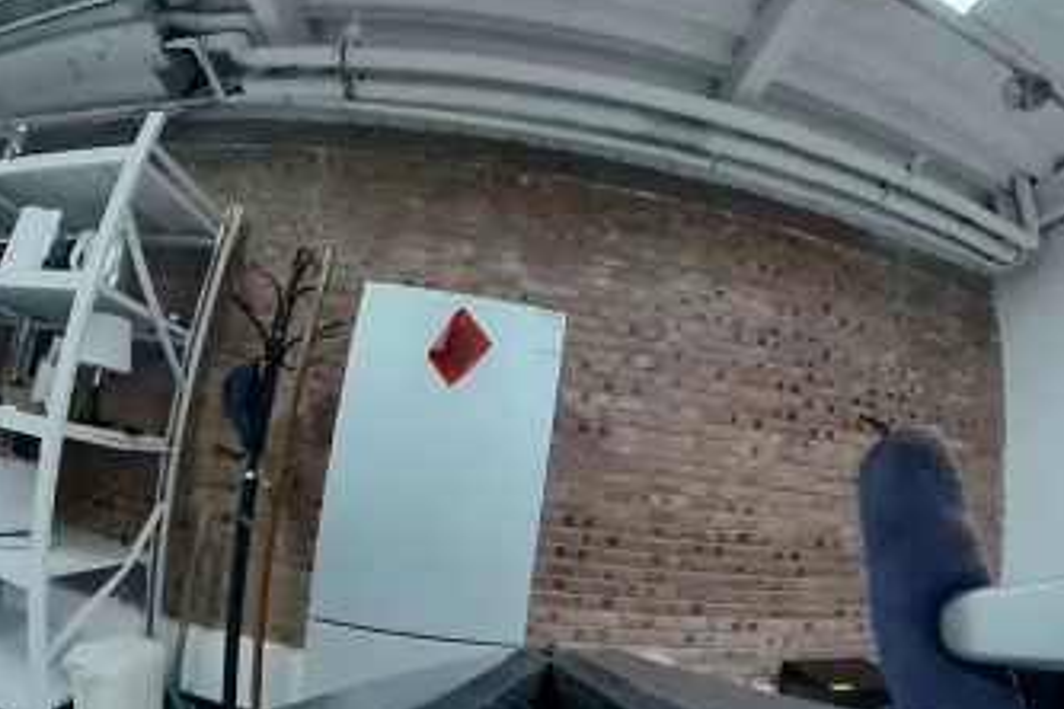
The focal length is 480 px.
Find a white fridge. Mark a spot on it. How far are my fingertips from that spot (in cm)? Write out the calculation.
Where the fingertips would meet: at (572, 641), depth ≈ 11.0 cm
White fridge: at (432, 464), depth ≈ 112.7 cm
Ahead = object depth − fingertip depth = 112.7 − 11.0 = 101.7 cm
Right of the fingertips ≈ -25.8 cm
Down from the fingertips ≈ 5.5 cm
Straight-line distance = √(ahead² + right² + down²) = √(101.7² + (-25.8)² + 5.5²) = 105.1 cm
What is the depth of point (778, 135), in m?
1.599
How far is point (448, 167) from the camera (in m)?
1.894
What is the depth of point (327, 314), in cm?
175.9
